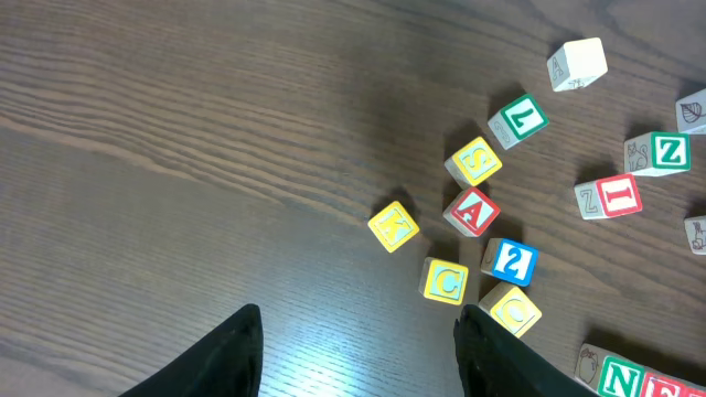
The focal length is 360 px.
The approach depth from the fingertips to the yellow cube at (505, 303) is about 14 cm.
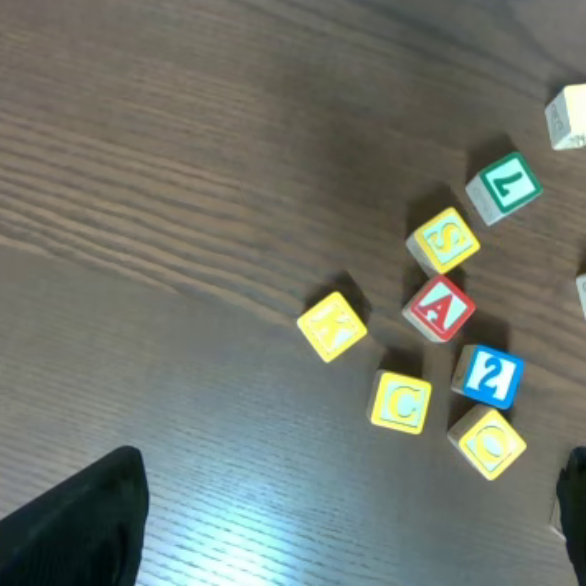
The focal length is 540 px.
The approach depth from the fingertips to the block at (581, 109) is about 27 cm.
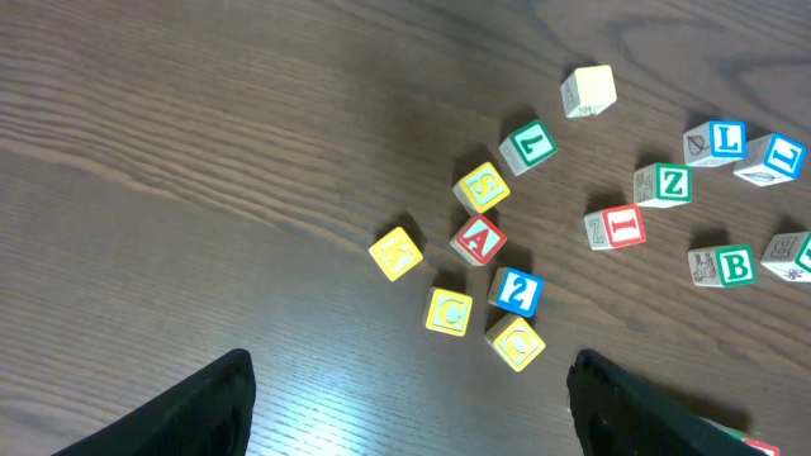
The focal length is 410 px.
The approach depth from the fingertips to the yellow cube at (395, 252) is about 20 cm.
